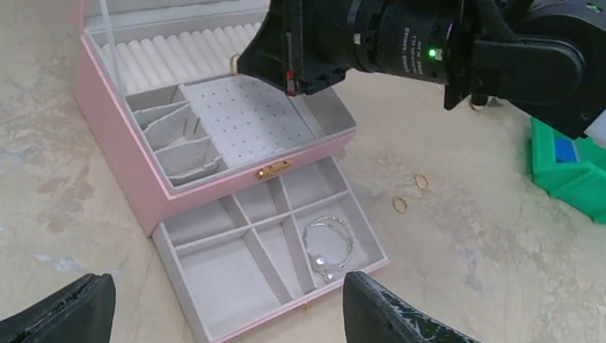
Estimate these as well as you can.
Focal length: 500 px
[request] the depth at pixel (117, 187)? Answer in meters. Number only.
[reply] 0.450
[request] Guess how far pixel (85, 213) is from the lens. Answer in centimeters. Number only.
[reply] 42.2
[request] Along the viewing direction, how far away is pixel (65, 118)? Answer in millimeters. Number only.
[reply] 458
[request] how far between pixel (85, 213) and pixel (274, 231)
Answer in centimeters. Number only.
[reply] 18.2
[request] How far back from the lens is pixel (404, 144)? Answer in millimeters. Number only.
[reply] 683
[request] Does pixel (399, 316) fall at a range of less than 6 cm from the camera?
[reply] No
